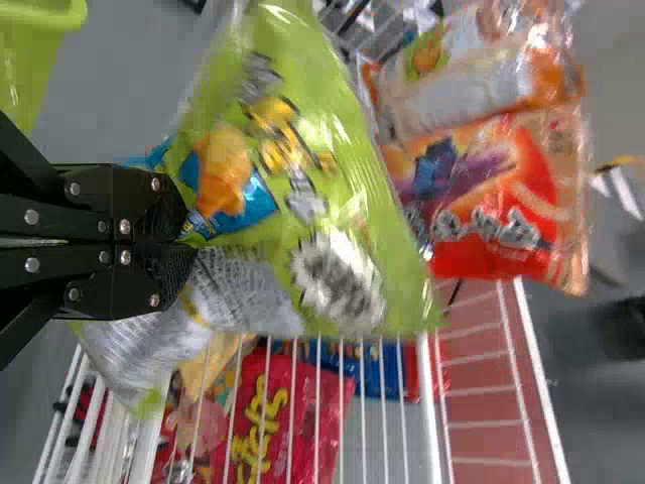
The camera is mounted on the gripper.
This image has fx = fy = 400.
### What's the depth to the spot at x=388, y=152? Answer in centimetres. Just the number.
42.5

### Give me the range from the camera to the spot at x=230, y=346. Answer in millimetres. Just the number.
397

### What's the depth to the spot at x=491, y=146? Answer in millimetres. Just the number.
348

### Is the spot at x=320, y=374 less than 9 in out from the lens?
no

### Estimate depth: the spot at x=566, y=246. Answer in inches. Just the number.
11.5

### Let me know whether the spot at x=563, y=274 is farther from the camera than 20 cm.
yes

